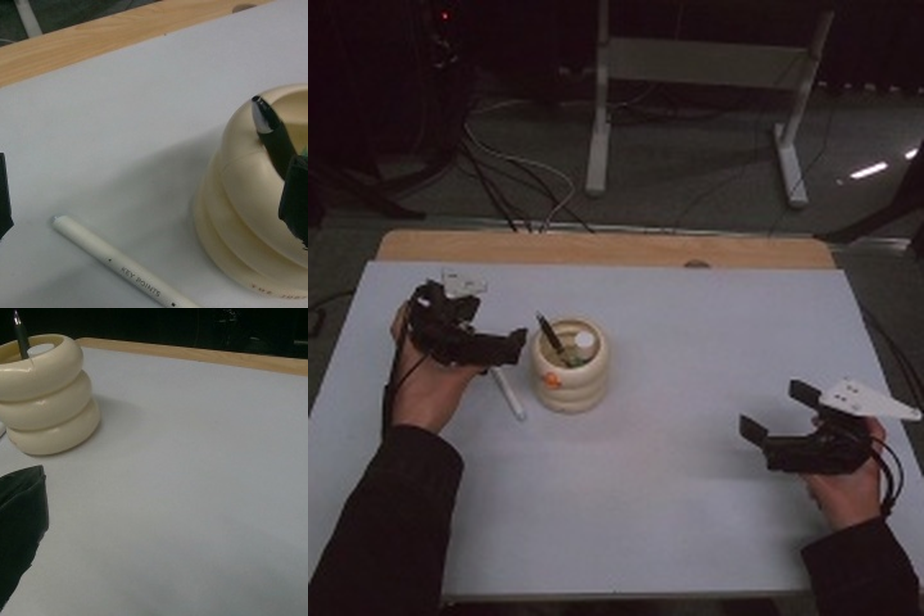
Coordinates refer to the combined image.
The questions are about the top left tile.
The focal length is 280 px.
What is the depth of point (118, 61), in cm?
30.9
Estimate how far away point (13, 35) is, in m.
1.388
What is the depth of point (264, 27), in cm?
33.9
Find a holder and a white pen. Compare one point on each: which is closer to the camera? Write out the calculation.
Holder: pixel (257, 212), depth ≈ 12.2 cm
White pen: pixel (122, 266), depth ≈ 18.2 cm
Depths: 12.2 < 18.2
Closer: holder
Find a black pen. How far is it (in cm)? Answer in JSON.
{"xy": [272, 138], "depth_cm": 11.8}
